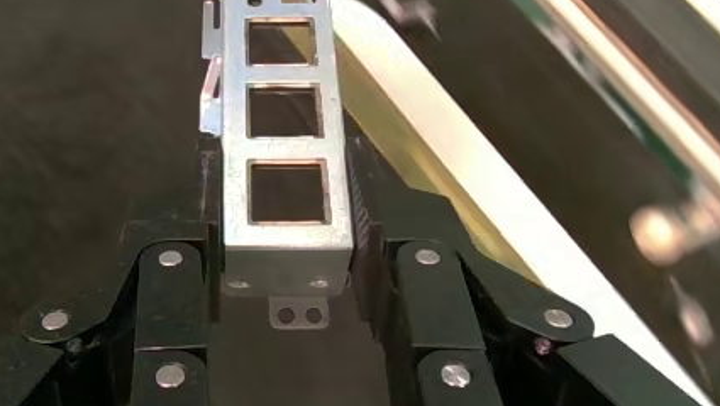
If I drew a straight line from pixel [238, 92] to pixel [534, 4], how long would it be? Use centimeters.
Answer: I get 158.7 cm.
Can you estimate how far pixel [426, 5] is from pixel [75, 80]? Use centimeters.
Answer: They're about 112.3 cm apart.
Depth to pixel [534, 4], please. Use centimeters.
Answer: It's roughly 164.4 cm from the lens.
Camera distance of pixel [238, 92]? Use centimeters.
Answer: Pixel [238, 92] sits about 16.1 cm away.
